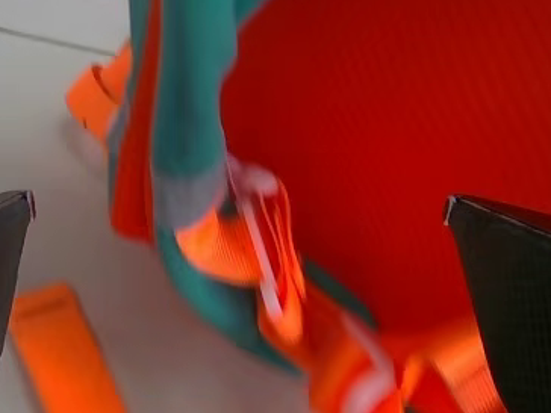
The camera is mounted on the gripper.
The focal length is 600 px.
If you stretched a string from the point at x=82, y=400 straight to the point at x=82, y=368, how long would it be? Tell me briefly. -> My estimate is 11 millimeters.
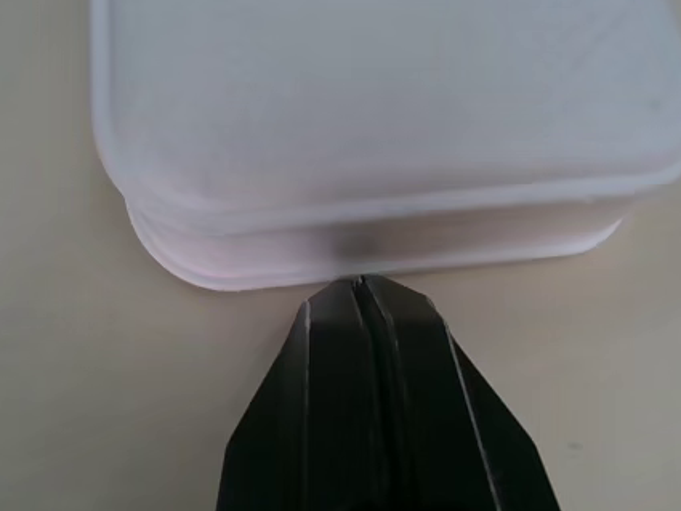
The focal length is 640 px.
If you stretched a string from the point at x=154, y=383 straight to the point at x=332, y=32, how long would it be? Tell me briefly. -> My estimate is 59 millimeters.
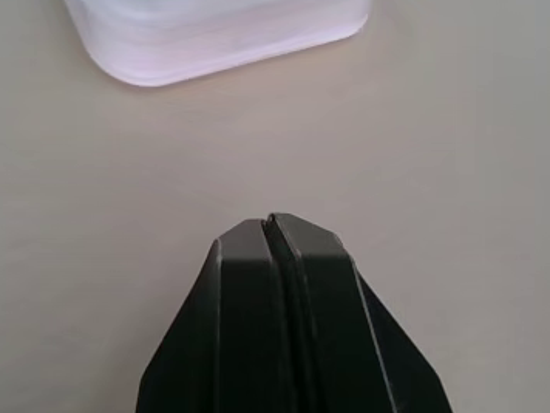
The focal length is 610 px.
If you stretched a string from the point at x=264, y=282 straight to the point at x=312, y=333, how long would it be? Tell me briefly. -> My estimate is 9 millimeters.
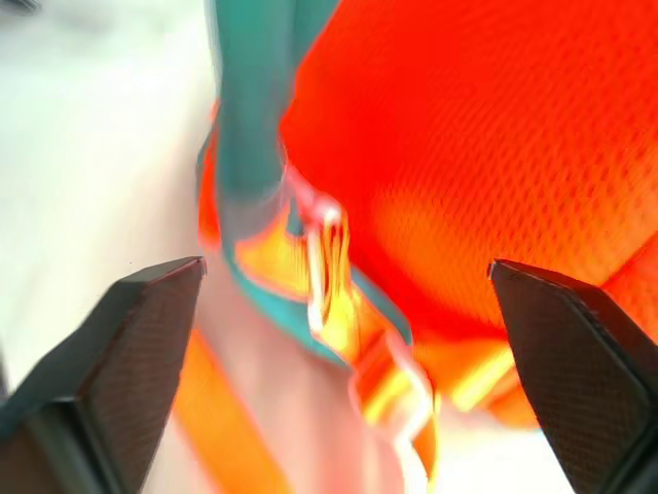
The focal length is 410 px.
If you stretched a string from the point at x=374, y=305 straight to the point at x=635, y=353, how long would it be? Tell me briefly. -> My estimate is 102 millimeters.
